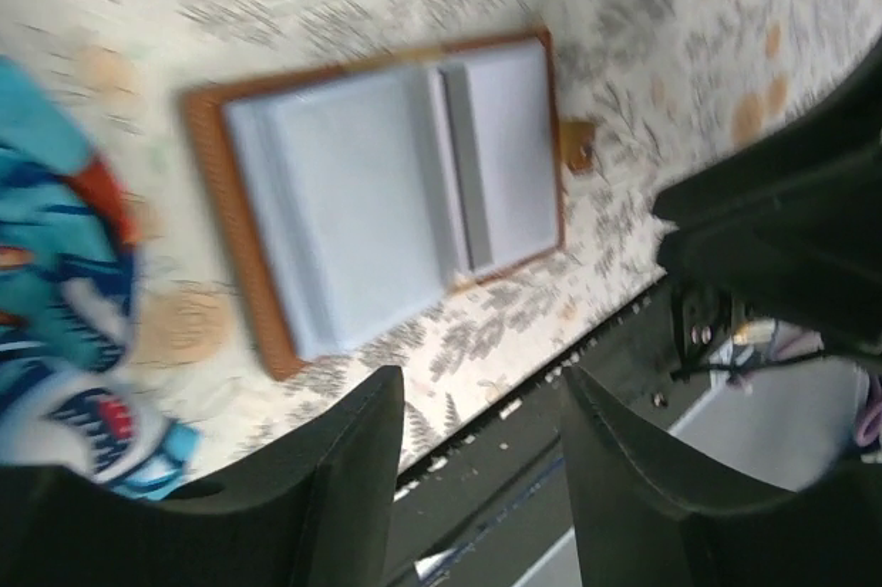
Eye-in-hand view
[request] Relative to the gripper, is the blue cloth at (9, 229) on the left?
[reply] yep
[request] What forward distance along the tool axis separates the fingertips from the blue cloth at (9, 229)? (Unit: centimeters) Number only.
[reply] 2.5
